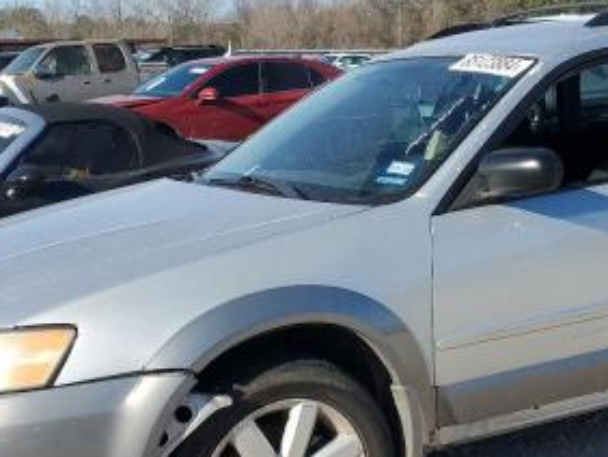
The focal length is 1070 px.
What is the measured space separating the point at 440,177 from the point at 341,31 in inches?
2077

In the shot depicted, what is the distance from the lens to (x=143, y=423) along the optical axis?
2.96 meters

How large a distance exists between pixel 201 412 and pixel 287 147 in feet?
4.88

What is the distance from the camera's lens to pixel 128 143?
6.87 m

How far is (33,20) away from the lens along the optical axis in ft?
212

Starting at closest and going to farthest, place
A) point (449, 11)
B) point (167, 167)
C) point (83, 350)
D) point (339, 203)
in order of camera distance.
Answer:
point (83, 350) → point (339, 203) → point (167, 167) → point (449, 11)

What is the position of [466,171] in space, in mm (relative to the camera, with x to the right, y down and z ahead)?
(539, -190, 3509)

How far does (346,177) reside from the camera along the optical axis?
3.78 m

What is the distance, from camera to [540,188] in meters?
3.45

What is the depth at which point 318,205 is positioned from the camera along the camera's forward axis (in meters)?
3.55

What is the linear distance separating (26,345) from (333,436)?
37.6 inches

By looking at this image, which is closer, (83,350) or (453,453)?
(83,350)

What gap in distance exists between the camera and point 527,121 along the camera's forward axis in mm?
3831

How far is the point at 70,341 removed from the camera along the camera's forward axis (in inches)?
118

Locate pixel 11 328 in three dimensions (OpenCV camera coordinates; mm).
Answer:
(-793, 277, 3022)

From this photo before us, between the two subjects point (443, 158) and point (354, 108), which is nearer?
point (443, 158)

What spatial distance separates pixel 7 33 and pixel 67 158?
56.4 meters

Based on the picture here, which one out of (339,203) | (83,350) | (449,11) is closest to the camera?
(83,350)

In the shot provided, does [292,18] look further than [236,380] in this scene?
Yes

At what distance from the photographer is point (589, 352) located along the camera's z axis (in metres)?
3.68

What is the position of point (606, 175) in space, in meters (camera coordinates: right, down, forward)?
(1.11, -0.20, 3.85)

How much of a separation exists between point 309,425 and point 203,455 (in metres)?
0.34

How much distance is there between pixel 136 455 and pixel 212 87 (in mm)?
11563
